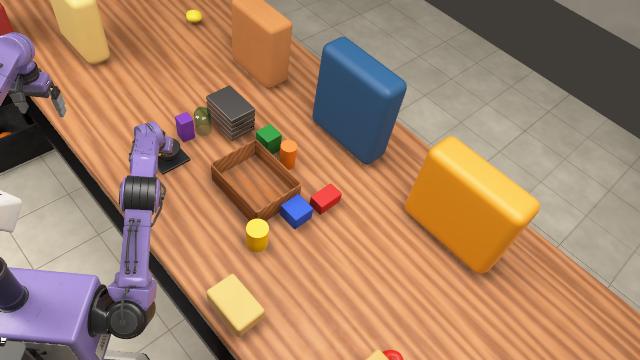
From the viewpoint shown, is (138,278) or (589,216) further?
(589,216)

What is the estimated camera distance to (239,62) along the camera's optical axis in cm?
213.4

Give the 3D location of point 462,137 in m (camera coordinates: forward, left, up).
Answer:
(3.245, -0.939, 0.280)

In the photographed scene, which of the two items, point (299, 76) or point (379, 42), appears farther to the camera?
point (379, 42)

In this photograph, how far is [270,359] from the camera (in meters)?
1.395

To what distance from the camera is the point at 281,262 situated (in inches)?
62.58

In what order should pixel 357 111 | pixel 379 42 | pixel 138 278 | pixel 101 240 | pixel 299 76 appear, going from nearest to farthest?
pixel 138 278, pixel 357 111, pixel 299 76, pixel 101 240, pixel 379 42

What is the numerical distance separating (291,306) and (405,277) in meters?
0.389

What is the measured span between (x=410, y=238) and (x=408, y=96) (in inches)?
75.49

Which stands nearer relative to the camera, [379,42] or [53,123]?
[53,123]

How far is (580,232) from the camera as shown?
2874 mm

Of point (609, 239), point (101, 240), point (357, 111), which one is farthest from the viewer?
point (609, 239)

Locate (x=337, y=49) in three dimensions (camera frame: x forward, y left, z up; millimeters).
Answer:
(1699, -60, 450)

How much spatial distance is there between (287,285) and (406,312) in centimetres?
38.1

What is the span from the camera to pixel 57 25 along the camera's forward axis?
2174mm

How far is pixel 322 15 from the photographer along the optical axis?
3909mm

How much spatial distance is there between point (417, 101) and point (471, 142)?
1.552 ft

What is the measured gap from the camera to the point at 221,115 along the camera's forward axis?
1822mm

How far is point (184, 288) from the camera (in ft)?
4.917

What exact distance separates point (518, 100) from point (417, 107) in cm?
79.2

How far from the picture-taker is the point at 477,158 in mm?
1513

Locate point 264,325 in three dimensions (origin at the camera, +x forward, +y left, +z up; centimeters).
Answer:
(145.4, 16.4, -43.0)

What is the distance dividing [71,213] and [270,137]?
136.1cm
